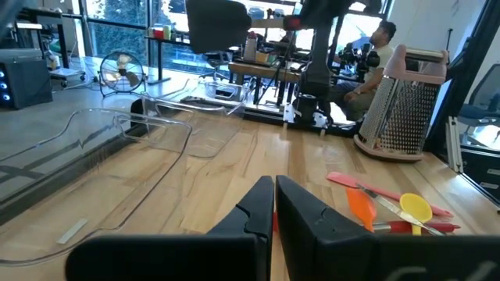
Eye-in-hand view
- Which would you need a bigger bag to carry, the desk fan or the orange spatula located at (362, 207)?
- The desk fan.
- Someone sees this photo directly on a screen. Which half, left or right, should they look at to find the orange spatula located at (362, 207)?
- Right.
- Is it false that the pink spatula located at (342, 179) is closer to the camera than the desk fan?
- No.
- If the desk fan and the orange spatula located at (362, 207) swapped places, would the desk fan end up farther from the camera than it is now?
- No.
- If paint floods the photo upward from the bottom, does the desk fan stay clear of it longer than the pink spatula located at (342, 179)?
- Yes.
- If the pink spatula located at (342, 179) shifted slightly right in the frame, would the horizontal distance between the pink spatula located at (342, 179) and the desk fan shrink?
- No.
